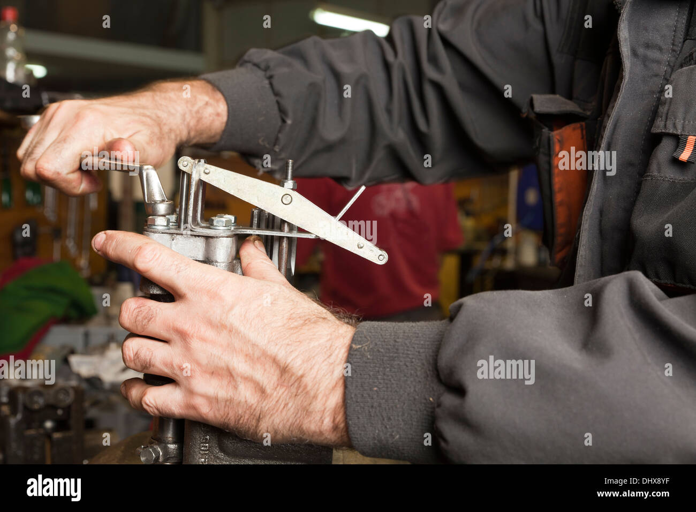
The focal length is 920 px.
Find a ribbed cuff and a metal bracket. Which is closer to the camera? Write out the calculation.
Ribbed cuff: pixel (394, 390), depth ≈ 50.4 cm
Metal bracket: pixel (282, 206), depth ≈ 57.2 cm
Comparison: 50.4 < 57.2
Closer to the camera: ribbed cuff
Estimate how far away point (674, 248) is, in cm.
54.1
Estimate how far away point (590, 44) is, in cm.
68.4
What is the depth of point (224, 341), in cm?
52.1
